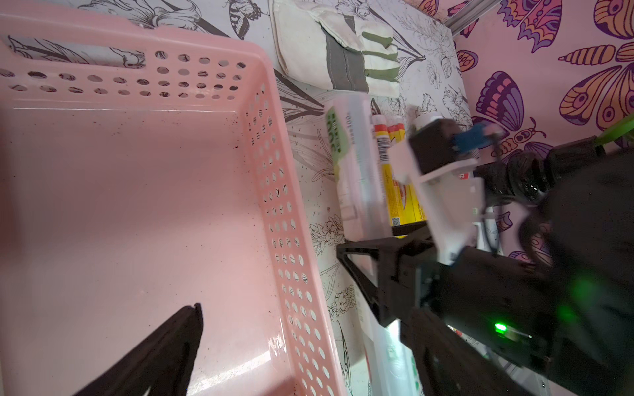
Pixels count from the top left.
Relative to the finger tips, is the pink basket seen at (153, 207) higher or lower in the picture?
higher
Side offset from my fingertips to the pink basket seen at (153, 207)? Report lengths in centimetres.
left 13.7
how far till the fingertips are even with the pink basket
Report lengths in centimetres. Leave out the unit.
10.9
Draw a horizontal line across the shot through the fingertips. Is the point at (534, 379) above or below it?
below
